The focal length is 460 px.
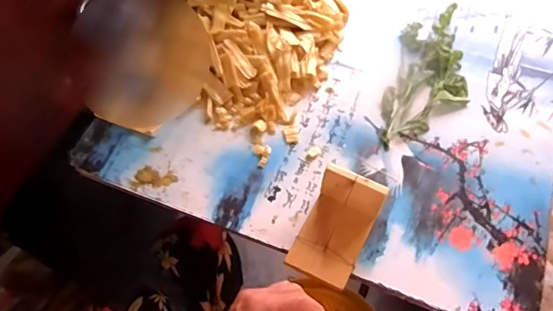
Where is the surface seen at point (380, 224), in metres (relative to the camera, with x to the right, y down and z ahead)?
(0.127, 0.085, 0.566)

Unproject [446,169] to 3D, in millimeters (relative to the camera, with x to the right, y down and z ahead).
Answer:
(223, 19, 605)

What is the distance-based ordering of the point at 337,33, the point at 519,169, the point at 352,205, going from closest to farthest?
the point at 352,205 < the point at 519,169 < the point at 337,33

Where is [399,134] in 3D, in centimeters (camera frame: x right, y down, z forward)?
(16.8, -2.9, 63.1)

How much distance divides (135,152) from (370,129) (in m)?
0.322

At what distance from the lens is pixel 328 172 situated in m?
0.543

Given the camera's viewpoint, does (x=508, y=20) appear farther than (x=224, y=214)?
Yes

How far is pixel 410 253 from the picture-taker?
21.59 inches

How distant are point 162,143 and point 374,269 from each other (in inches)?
12.64

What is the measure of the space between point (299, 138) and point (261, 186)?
88mm

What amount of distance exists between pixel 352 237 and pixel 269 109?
0.686 feet

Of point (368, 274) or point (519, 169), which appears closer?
point (368, 274)

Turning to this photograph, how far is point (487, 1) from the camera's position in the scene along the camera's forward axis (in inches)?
30.07

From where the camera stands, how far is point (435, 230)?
56.4 cm

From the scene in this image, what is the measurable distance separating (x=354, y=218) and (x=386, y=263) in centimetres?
6.4

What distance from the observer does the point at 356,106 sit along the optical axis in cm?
65.8

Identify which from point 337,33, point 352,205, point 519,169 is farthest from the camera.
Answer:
point 337,33

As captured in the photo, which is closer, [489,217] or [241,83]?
[489,217]

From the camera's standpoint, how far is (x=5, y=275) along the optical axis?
835 mm

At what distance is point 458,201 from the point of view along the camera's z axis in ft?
1.914

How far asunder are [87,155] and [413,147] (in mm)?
441

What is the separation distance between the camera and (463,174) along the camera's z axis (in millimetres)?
602

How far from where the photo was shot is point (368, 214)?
0.538 m
